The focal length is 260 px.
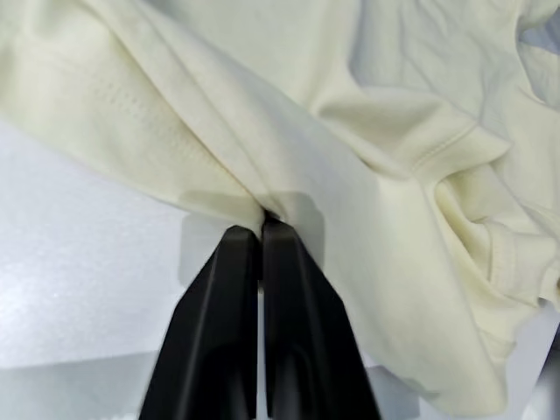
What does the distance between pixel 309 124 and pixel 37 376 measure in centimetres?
12.7

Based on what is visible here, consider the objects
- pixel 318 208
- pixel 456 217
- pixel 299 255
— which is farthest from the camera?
pixel 456 217

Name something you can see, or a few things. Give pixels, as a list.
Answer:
- cloth [289, 130]

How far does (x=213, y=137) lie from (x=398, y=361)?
0.127 meters

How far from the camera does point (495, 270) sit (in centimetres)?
14.1

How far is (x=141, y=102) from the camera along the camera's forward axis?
82mm

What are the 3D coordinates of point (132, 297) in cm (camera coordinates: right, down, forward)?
(-5.2, 2.7, 9.4)

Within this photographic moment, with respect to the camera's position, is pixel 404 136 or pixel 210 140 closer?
pixel 210 140

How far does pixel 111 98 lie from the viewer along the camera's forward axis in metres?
0.081

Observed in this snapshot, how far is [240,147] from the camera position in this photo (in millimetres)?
87

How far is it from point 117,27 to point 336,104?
0.082m

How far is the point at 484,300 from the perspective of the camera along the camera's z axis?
14.3 centimetres

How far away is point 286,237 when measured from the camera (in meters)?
0.076

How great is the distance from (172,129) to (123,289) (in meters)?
0.058

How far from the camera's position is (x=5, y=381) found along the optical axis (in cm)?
7.9

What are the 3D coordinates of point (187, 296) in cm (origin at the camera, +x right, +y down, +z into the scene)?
(-2.2, 1.8, 6.3)

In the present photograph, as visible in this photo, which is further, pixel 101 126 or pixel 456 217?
pixel 456 217

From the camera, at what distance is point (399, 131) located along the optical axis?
13.0 cm
